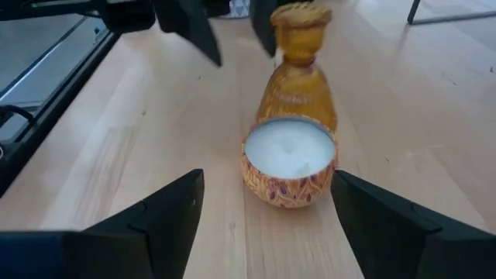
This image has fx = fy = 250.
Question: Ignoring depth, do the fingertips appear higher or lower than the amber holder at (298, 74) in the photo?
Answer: Lower.

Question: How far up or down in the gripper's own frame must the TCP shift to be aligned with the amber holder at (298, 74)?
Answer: 1.4 inches up.

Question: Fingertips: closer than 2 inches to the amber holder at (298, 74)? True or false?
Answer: False.

